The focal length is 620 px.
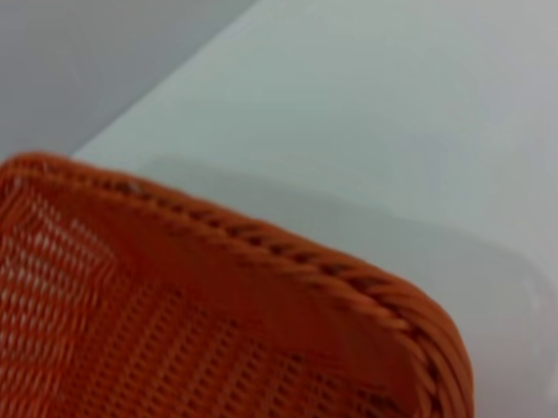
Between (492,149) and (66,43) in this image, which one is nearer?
(492,149)

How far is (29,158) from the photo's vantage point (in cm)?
32.7

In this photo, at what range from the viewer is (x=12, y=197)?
0.34 metres

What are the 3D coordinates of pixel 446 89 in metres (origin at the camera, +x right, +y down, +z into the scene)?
(0.089, -0.063, 0.332)

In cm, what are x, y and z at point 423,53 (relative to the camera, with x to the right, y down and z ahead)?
(8.0, -8.6, 34.6)

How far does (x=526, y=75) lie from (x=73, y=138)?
310 millimetres

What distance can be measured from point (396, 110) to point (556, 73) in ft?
0.26

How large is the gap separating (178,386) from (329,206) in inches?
5.31

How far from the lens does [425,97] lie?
33.7cm

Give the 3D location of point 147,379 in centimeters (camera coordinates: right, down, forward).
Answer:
(-7.8, 10.1, 36.9)

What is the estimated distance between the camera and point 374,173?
1.106ft

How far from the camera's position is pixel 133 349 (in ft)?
1.25

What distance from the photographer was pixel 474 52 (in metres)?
0.33

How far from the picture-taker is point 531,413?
0.26 m

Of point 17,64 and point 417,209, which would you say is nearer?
point 417,209

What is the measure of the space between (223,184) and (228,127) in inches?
1.59

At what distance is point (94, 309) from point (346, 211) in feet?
0.59

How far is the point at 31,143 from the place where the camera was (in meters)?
0.45

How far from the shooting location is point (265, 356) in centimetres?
33.9

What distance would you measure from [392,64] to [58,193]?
0.20m
